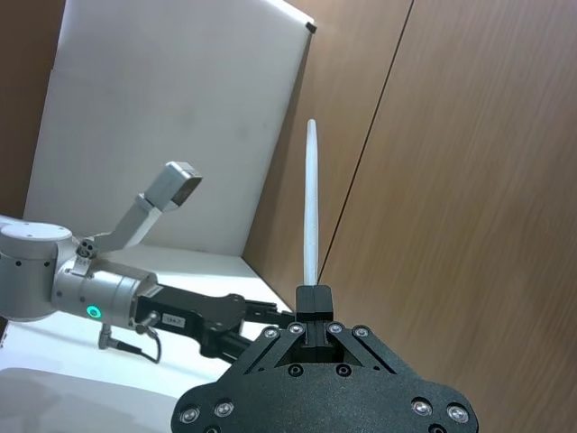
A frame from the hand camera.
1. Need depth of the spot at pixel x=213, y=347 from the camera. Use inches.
13.3
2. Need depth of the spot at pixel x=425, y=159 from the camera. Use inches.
22.9
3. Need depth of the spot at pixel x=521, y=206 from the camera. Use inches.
17.4
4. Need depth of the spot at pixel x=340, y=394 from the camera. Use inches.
4.2
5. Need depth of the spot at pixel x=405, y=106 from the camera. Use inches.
25.3
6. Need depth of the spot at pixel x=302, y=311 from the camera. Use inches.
6.1
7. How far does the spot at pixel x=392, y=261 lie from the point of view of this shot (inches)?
23.6
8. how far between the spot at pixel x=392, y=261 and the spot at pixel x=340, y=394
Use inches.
20.5
